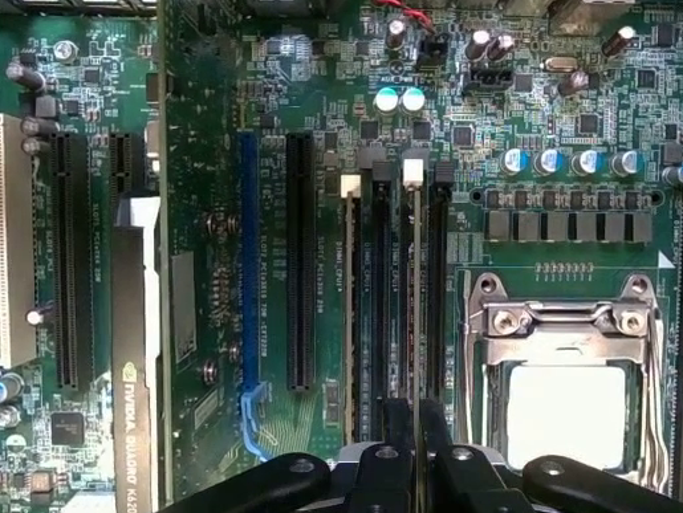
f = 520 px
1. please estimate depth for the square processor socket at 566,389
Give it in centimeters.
18.2 centimeters.
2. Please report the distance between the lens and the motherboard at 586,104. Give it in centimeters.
18.3 centimeters.
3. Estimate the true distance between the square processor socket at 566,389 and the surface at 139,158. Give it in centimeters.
17.3 centimeters.
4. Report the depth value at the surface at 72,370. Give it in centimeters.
18.7 centimeters.
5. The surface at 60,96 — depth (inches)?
7.5 inches.
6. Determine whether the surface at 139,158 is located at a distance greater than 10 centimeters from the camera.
Yes.
